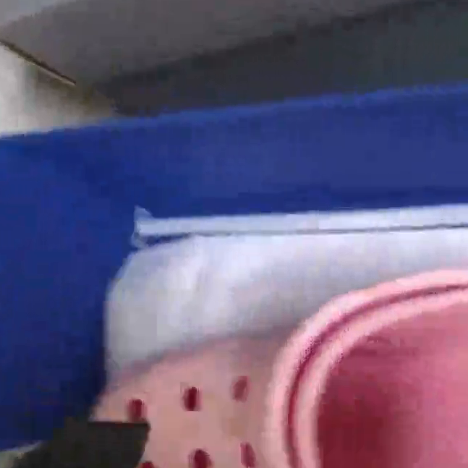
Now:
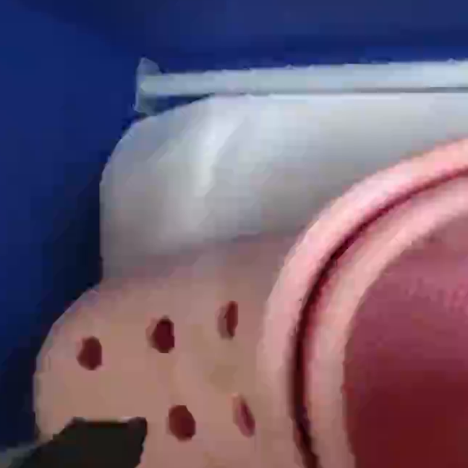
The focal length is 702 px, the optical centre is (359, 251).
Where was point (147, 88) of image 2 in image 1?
[141, 229]
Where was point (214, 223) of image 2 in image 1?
[197, 324]
